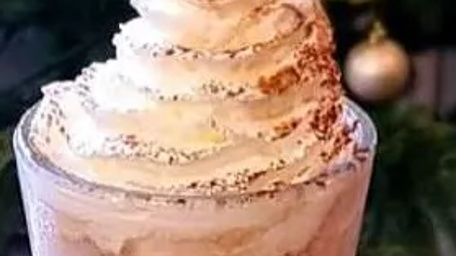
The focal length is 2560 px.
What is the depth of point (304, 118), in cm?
71.8
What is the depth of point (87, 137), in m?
0.722
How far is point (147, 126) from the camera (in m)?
0.715
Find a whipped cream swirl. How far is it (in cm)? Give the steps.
Pixel: (208, 80)
Endpoints: (51, 162), (326, 15)
Span in the image = sqrt((326 - 51)**2 + (162 - 15)**2) = 312 px
Physical span ~ 8.8 cm
Depth = focal length * physical span / span in the image = 2560 * 8.8 / 312 = 72.2 cm
